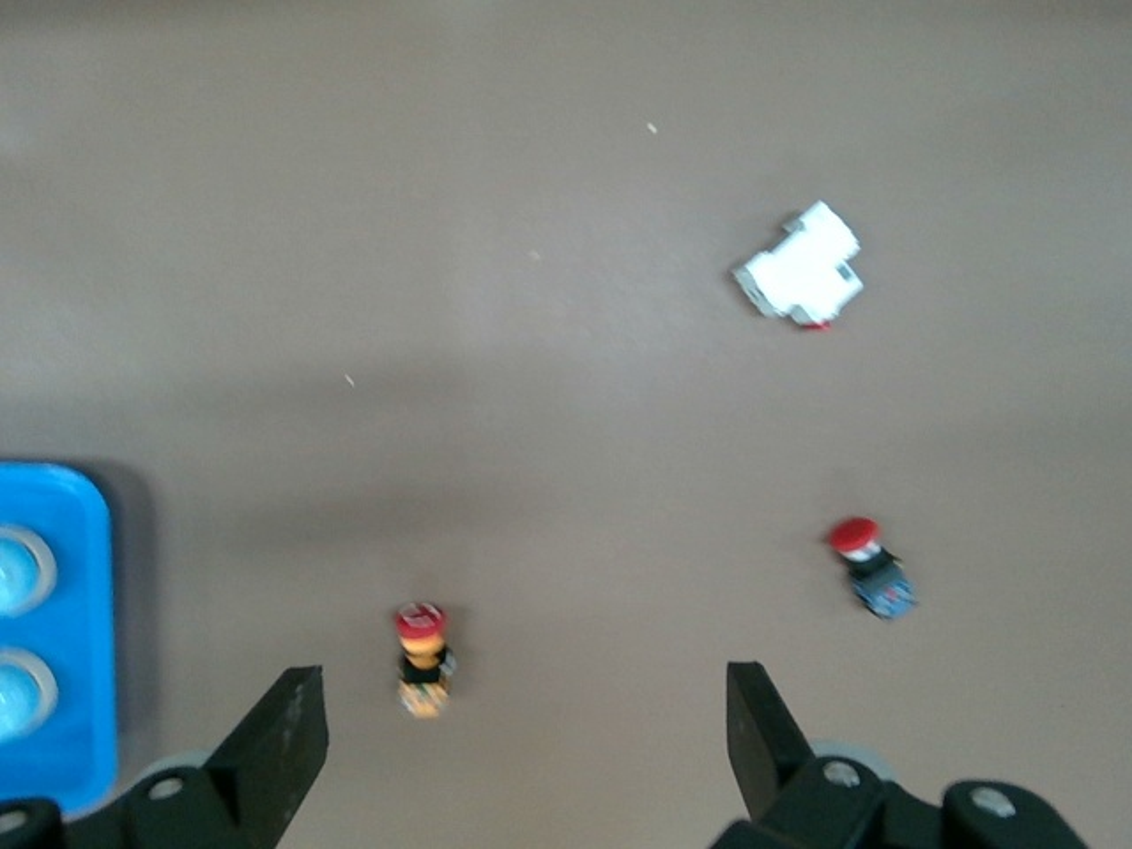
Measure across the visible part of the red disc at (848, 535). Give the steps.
Actual size ≈ 3.9 cm
Edges: (830, 543), (877, 524)
Apparent size = √((877 - 830)² + (543 - 524)²) = 51 px
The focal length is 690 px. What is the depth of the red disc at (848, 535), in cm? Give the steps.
Distance = focal length · actual size / apparent size = 690 · 3.9 / 51 = 52.8 cm
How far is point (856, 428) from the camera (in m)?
0.547
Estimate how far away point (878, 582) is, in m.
0.537
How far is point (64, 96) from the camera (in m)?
0.473
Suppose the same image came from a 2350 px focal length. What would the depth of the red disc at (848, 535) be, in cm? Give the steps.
Distance = focal length · actual size / apparent size = 2350 · 3.9 / 51 = 179.7 cm
